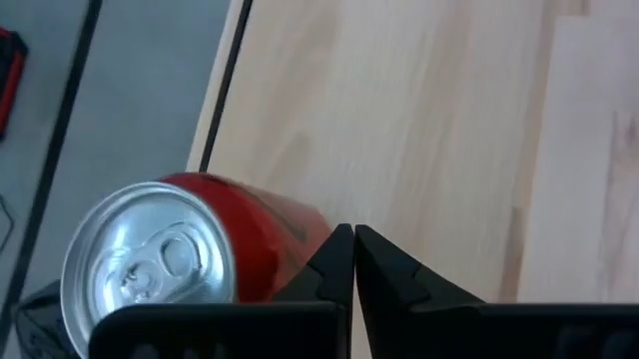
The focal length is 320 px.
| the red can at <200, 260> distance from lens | 9.1 centimetres. |
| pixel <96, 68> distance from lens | 138.3 centimetres. |
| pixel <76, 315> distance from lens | 9.3 centimetres. |
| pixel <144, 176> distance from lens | 123.5 centimetres. |
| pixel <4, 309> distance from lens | 130.3 centimetres. |
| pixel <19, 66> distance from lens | 142.4 centimetres. |
